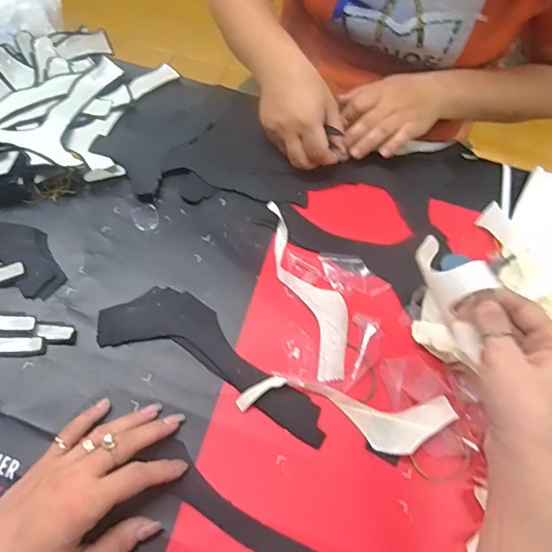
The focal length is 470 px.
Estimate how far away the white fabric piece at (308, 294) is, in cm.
43.8
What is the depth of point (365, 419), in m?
0.370
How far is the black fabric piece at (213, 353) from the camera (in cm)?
40.0
